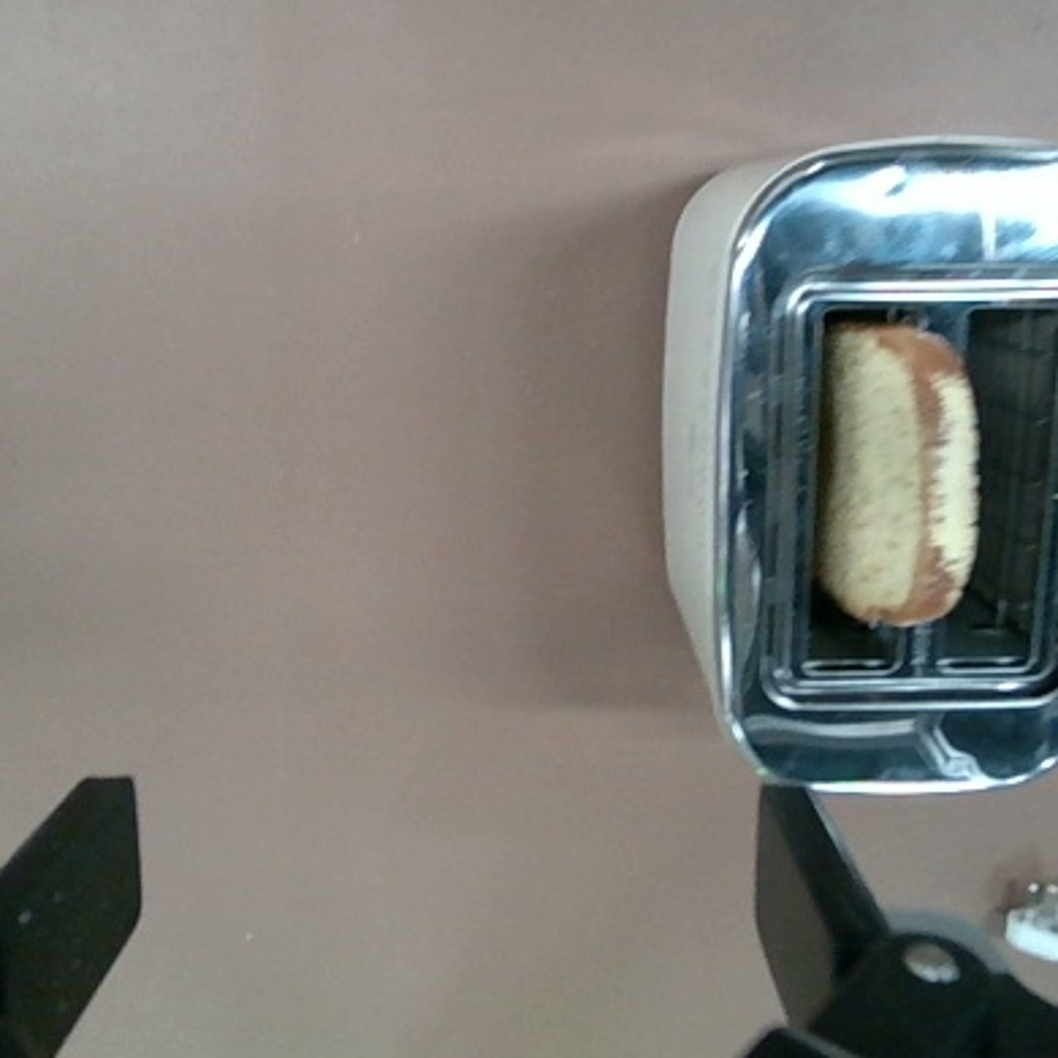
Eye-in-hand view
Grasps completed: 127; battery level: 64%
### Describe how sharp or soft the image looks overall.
The image looks slightly soft and grainy rather than crisp.

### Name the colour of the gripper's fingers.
Black

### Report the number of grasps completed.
127 grasps have been completed.

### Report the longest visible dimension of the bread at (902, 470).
I'd guess 10.5cm.

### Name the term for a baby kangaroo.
A joey

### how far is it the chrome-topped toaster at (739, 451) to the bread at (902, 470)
Around 5.8cm, point to point.

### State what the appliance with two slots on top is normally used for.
It is normally used for browning slices of bread with heat.

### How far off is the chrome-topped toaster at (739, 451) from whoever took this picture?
Looks like 38.1cm.

